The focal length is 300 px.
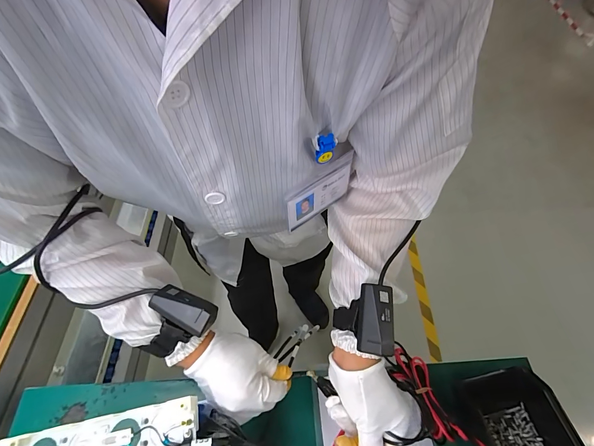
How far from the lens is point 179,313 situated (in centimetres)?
32.4

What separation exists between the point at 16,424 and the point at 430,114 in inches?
27.56

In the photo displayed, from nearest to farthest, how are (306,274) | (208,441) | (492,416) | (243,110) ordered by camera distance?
(243,110) → (208,441) → (492,416) → (306,274)

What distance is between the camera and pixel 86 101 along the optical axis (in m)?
0.205

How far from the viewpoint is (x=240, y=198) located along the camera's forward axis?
0.316m

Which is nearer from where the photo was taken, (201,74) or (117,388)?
(201,74)

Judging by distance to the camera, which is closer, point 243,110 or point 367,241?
point 243,110

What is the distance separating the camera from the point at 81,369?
0.850 metres

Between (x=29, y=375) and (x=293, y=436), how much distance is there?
47.2 centimetres

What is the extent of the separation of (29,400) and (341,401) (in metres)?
0.502

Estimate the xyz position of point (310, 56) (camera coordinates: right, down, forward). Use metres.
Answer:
(0.010, -0.116, 0.209)

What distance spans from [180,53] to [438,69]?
0.192 m

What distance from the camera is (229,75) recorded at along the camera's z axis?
20.7cm

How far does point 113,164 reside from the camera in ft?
0.858

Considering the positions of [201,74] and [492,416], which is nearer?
[201,74]

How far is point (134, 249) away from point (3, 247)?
0.116 meters

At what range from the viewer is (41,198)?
0.916ft

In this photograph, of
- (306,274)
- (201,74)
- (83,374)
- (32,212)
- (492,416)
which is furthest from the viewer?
(306,274)

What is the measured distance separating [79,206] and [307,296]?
1047 mm

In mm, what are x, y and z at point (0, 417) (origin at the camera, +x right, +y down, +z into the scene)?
(-464, 304, 468)

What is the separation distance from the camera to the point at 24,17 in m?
0.160

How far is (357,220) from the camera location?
358 mm

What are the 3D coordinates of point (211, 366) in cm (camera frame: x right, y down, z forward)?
(-9.8, 16.5, 34.3)
